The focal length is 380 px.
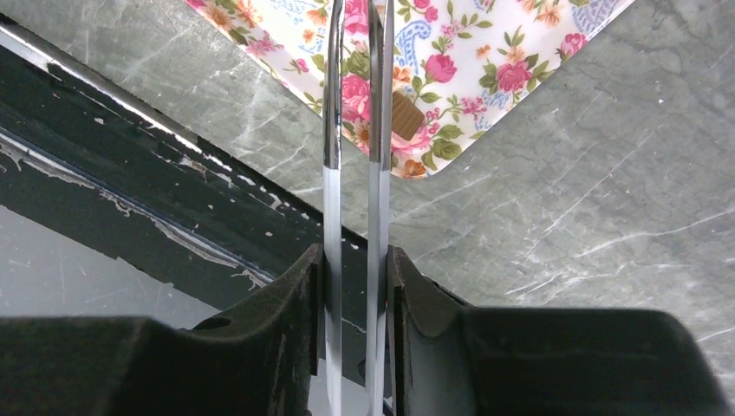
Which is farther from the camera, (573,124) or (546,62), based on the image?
(573,124)

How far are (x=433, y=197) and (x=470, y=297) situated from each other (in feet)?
0.31

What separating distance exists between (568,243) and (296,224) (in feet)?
0.60

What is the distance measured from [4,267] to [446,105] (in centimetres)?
33.5

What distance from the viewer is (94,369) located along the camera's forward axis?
1.20 inches

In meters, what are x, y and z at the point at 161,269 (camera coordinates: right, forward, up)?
(-0.154, 0.270, -0.045)

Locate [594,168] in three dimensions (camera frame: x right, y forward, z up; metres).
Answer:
(0.133, 0.226, 0.023)

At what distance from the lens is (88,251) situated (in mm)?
264

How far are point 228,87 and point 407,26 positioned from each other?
0.10m

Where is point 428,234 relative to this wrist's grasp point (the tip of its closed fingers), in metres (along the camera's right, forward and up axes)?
(0.042, 0.105, 0.000)

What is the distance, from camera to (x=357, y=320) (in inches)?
11.59

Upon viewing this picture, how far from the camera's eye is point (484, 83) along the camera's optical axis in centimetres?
19.8

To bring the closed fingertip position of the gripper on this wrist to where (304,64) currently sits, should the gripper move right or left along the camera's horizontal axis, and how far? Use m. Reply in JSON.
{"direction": "left", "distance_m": 0.031}

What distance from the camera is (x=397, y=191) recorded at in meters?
0.24

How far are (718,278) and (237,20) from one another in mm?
357

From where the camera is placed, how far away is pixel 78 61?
20.3cm

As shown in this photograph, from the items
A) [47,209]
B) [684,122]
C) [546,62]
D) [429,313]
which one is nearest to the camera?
[429,313]

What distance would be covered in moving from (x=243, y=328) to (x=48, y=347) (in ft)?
0.12

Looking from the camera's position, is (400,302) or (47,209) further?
(47,209)

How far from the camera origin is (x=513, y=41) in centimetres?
18.7

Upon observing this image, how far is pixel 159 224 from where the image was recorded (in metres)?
0.25

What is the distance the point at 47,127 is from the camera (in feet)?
0.72

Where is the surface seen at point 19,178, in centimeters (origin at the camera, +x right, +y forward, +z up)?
(-22.2, 23.3, 1.7)

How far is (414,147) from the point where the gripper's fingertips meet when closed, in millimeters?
91

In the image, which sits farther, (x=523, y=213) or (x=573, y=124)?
(x=523, y=213)

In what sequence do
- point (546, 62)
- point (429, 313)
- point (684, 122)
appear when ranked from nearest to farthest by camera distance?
point (429, 313) → point (546, 62) → point (684, 122)

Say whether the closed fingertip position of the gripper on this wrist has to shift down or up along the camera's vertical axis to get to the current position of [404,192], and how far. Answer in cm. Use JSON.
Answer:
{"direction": "up", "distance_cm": 2.7}
